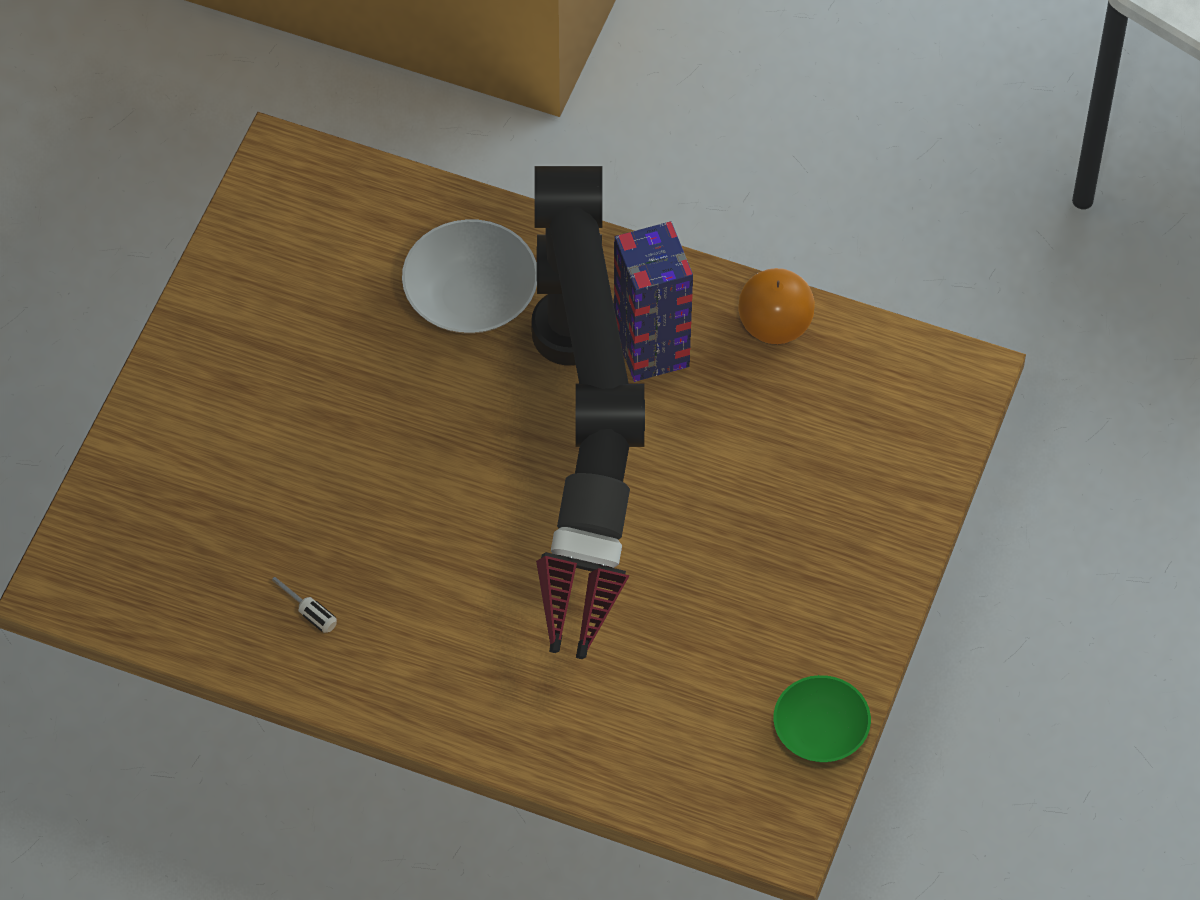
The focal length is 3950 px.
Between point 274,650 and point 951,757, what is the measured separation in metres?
1.008

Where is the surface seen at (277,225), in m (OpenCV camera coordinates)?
(-0.364, -0.253, 4.448)

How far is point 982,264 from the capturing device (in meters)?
5.169

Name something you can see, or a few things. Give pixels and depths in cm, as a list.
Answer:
- screwdriver (311, 610): 416.8 cm
- bowl (470, 276): 440.8 cm

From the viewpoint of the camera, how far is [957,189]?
5.232 metres

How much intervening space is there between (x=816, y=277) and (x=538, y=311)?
0.887 m

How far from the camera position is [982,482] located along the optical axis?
499.7 centimetres

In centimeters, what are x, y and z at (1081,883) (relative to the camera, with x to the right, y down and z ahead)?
(57.4, 51.7, 470.7)

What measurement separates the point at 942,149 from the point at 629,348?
108.4 centimetres

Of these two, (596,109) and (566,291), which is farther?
(596,109)

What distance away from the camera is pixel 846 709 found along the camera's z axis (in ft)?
13.527

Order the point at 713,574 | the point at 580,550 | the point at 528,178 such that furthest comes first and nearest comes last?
the point at 528,178
the point at 713,574
the point at 580,550

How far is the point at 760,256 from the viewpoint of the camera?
5175 millimetres

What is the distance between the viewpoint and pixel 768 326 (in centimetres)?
431.3

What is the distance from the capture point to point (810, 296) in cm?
432.9

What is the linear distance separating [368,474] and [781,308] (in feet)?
1.591

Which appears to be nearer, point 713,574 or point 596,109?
point 713,574

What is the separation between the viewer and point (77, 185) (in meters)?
5.232
